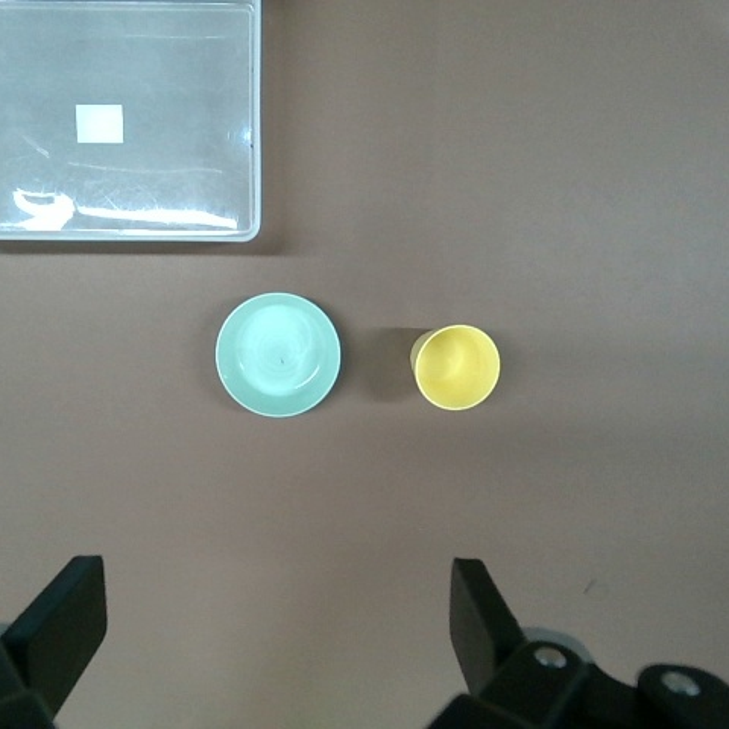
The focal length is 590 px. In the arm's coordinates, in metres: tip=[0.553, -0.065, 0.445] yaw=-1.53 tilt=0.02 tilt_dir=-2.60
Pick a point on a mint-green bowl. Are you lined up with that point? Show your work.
Mint-green bowl: pixel (277, 345)
Spot straight below the gripper: (300, 385)
Gap right in the picture ≈ -0.022 m
Gap up in the picture ≈ 0.041 m
Picture right, in the arm's axes = (cos(yaw), sin(yaw)) = (cos(-1.53), sin(-1.53)) = (0.041, -0.999)
Picture up, in the arm's axes = (-sin(yaw), cos(yaw)) = (0.999, 0.041)
Move = gap right * picture right + gap up * picture up = -0.022 * (0.041, -0.999) + 0.041 * (0.999, 0.041) = (0.040, 0.024) m
Goal = tip + move = (0.553, -0.065) + (0.040, 0.024) = (0.593, -0.041) m
Distance to move = sqrt(0.040^2 + 0.024^2) = 0.047 m
Lined up (within 0.02 m)? 0.047 >= 0.02, so no
